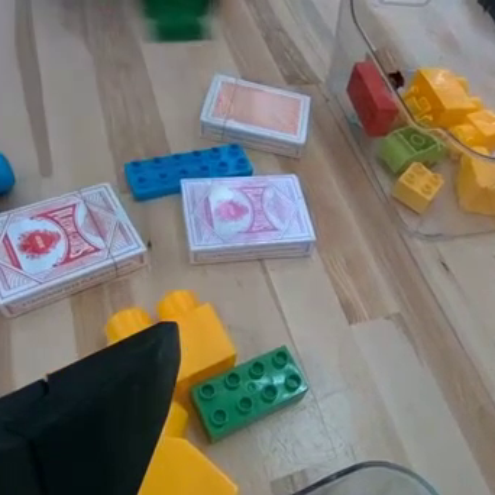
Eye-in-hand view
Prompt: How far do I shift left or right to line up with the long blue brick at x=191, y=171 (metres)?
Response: Looks like 0.100 metres to the left.

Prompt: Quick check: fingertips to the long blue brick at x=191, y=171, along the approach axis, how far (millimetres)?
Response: About 276 millimetres.

